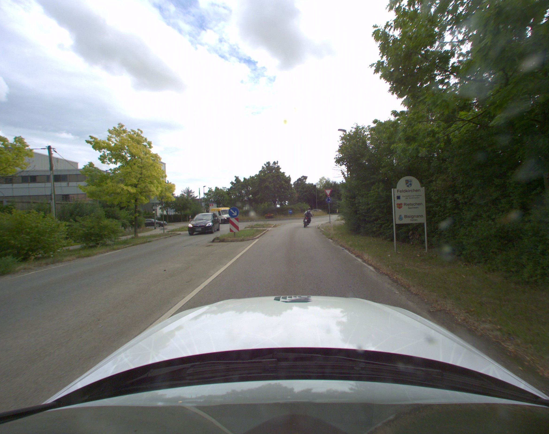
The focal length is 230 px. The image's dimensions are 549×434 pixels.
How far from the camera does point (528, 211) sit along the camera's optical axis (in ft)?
13.1

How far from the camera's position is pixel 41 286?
5.79 meters

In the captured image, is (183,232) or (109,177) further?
(183,232)

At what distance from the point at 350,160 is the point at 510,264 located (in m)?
7.52

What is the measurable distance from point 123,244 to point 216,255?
7.70 metres

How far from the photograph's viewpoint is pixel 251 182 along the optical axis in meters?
38.4

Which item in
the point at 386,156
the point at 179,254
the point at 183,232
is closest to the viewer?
the point at 179,254

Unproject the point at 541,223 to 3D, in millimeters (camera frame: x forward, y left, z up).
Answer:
(4103, -5238, -120)

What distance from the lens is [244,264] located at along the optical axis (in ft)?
22.1

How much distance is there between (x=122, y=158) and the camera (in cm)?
1474

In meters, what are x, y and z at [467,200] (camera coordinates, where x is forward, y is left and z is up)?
(5.90, -5.33, 0.44)

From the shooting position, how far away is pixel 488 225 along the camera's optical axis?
4.66m

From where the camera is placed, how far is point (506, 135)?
13.9 ft

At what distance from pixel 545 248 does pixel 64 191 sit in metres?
71.4

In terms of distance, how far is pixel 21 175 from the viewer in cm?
827

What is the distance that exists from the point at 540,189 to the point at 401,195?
3.73 meters

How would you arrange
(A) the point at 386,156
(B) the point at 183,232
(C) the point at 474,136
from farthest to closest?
(B) the point at 183,232
(A) the point at 386,156
(C) the point at 474,136

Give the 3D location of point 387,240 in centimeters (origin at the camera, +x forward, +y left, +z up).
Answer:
(977, -505, -104)

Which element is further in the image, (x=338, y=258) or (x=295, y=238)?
(x=295, y=238)

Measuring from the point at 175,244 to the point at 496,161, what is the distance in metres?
13.2

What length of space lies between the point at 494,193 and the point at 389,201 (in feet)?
12.9

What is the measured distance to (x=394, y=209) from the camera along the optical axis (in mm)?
7462

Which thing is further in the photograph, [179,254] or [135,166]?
[135,166]
